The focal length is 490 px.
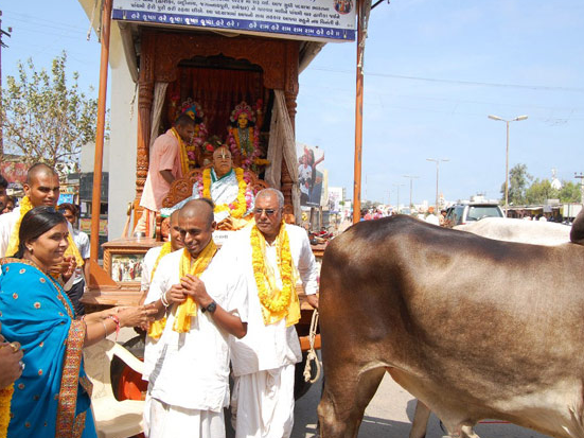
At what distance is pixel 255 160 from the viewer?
7.29 metres

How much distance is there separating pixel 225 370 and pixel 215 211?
2.69 m

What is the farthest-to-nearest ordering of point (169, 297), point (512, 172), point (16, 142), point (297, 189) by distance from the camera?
point (512, 172), point (16, 142), point (297, 189), point (169, 297)

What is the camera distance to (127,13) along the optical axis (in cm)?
496

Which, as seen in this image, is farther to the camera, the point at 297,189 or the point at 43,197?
the point at 297,189

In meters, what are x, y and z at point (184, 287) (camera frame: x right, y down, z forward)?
(-0.55, 0.36, 2.53)

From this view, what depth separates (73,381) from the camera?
2216 mm

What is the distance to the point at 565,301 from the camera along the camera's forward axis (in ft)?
7.80

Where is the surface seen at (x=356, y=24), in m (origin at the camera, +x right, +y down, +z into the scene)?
(0.68, -2.06, 5.26)

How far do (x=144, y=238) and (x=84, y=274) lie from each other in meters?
1.31

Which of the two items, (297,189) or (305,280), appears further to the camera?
(297,189)

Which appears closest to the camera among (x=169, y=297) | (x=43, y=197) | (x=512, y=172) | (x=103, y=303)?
(x=169, y=297)

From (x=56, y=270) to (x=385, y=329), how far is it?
70.2 inches

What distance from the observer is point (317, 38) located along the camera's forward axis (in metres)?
5.28

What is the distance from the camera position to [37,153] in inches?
700

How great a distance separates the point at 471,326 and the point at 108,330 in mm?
1760

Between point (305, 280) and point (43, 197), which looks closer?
point (43, 197)

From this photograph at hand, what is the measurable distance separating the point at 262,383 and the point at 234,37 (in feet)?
15.6

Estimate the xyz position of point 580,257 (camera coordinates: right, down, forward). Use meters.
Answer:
(1.42, 0.19, 2.49)

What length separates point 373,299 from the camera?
2.77 metres

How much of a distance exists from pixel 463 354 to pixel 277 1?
4.03 metres

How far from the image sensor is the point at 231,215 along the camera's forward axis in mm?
5159

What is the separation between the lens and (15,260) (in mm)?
2206
